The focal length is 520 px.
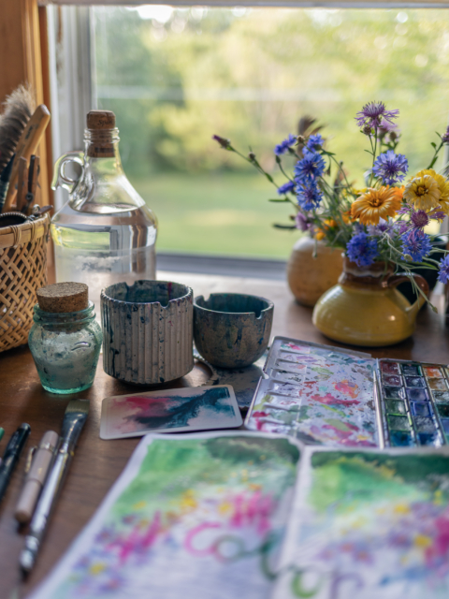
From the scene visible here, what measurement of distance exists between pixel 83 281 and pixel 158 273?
1.41ft

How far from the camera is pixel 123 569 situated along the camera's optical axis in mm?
360

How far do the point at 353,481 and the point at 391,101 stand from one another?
1.19m

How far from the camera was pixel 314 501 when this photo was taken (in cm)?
42

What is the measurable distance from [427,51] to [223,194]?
2.37m

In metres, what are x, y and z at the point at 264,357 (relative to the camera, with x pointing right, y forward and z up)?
(0.06, 0.74, -0.08)

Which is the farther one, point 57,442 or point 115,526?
point 57,442

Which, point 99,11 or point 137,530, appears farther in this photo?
point 99,11

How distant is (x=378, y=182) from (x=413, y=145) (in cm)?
77

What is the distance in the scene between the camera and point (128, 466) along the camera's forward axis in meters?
0.47

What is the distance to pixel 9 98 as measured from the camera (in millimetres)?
777

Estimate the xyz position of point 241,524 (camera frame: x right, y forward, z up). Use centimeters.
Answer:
(1, 40, -17)

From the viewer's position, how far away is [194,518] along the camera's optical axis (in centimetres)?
41

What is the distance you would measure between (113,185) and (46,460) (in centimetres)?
43

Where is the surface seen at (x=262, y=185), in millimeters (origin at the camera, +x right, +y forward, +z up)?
(218, 3012, 653)

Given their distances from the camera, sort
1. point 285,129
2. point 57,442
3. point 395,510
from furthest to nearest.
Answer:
point 285,129 > point 57,442 > point 395,510

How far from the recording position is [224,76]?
1802 millimetres

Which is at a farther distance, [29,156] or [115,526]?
[29,156]

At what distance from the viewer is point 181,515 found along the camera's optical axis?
413 mm

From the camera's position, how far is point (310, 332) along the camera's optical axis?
2.76 feet

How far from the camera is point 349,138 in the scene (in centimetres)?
146

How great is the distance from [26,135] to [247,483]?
59 centimetres

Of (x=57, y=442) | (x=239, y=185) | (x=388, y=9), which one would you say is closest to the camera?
(x=57, y=442)
